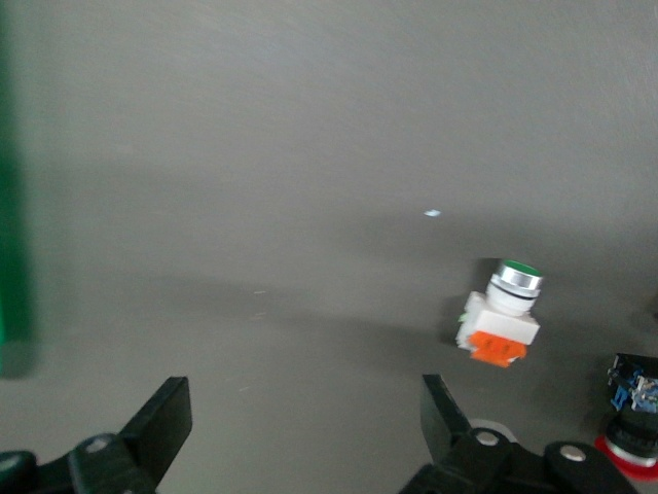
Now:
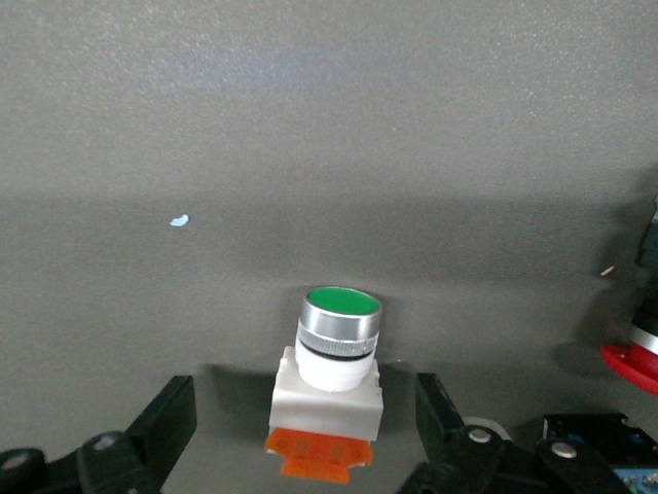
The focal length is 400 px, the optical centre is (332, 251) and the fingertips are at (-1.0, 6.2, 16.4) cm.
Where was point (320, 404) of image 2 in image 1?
[501, 319]
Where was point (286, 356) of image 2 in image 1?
[476, 296]
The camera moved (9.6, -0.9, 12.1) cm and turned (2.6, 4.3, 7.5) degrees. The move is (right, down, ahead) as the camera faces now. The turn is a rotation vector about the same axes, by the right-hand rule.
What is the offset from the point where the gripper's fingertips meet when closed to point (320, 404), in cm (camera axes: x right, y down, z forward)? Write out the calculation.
Match in image 1: (501, 319)
Lens distortion: small
With the camera's turn undone = (501, 319) rotated by (-2.6, -4.3, -7.5) degrees = (476, 315)
Parallax in x = 476 - 320 = 156 px
Pixels from centre = 476 - 332 = 144 px
Depth = (focal length * move right - pixels from centre * move ahead) / parallax = (400 * 9.6 - 144 * 12.1) / 156 = (3840 - 1742.4) / 156 = 2097.6 / 156 = 13.4 cm
Right of the camera = (x - centre x) * depth / focal length = (320 - 332) * 13.4 / 400 = -0.4 cm
Down from the camera = (y - centre y) * depth / focal length = (404 - 251) * 13.4 / 400 = 5.1 cm
From the fingertips = (right, down, depth) - fingertips = (-0.4, 5.1, 13.4) - (-1.0, 6.2, 16.4) = (0.6, -1.1, -3.0) cm
If I closed now, would that point be between the fingertips? maybe
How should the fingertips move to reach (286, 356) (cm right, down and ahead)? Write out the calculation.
Match in image 1: (476, 296)
Lens distortion: small
With the camera's turn undone = (476, 296) rotated by (-2.6, -4.3, -7.5) degrees = (449, 296)
Parallax in x = 449 - 286 = 163 px
Pixels from centre = 449 - 332 = 117 px
Depth = (focal length * move right - pixels from centre * move ahead) / parallax = (400 * 9.6 - 117 * 12.1) / 163 = (3840 - 1415.7) / 163 = 2424.3 / 163 = 14.9 cm
Right of the camera = (x - centre x) * depth / focal length = (286 - 332) * 14.9 / 400 = -1.7 cm
Down from the camera = (y - centre y) * depth / focal length = (356 - 251) * 14.9 / 400 = 3.9 cm
From the fingertips = (right, down, depth) - fingertips = (-1.7, 3.9, 14.9) - (-1.0, 6.2, 16.4) = (-0.7, -2.3, -1.5) cm
If I closed now, would that point be between the fingertips? no
